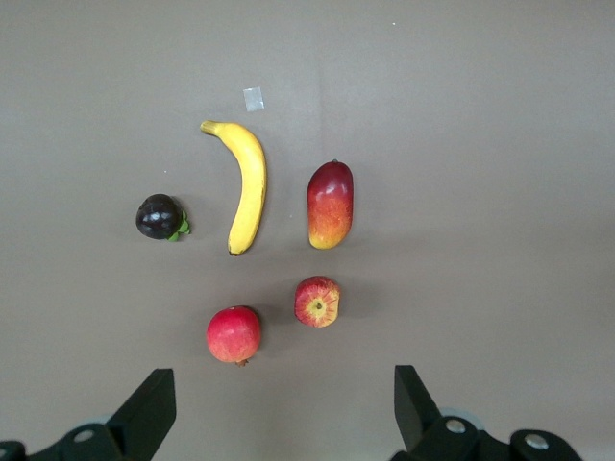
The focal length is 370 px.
### Can you tell if the surface at (169, 154) is more than 71 cm away from the camera? Write 1 for yes and 0 for no.
0

### Can you tell if the surface at (58, 348) is more than 40 cm away from the camera? Write 1 for yes and 0 for no.
1

### Can you tell if the surface at (125, 21) is more than 20 cm away from the camera? Write 1 for yes and 0 for no.
1

### Can you tell if the surface at (30, 236) is more than 30 cm away from the camera? Write 1 for yes and 0 for no.
1

